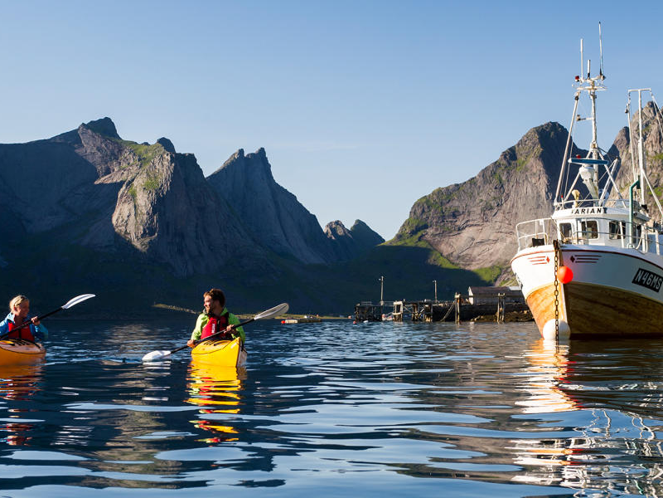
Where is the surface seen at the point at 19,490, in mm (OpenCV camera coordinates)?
(-2924, 2263, 7076)

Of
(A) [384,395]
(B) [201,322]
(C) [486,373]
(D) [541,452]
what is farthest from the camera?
(B) [201,322]

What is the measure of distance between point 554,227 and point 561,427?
3031cm

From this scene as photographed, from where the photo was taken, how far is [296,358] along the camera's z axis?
28607 millimetres

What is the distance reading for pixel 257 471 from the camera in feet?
25.4

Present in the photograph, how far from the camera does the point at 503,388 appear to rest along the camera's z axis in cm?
1559

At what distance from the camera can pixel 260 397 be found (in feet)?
48.9

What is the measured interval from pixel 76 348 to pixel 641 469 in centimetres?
3515

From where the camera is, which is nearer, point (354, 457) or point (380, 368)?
point (354, 457)

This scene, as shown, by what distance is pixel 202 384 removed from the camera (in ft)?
56.5

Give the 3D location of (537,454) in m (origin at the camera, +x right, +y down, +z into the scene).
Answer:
(2.34, 2.33, 8.22)

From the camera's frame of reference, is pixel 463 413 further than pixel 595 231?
No

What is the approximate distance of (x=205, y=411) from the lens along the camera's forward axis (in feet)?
41.3

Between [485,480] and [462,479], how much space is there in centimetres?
24

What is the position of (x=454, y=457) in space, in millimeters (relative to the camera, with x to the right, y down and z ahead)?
(1401, 2370, 8277)

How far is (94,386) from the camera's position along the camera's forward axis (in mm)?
17658

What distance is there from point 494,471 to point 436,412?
4677mm

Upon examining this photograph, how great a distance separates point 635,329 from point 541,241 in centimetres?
743

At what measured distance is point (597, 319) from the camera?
35130mm

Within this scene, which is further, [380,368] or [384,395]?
[380,368]

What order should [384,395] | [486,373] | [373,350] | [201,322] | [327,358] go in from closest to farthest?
1. [384,395]
2. [486,373]
3. [201,322]
4. [327,358]
5. [373,350]

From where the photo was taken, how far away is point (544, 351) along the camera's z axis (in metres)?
28.6

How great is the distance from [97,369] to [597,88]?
117 ft
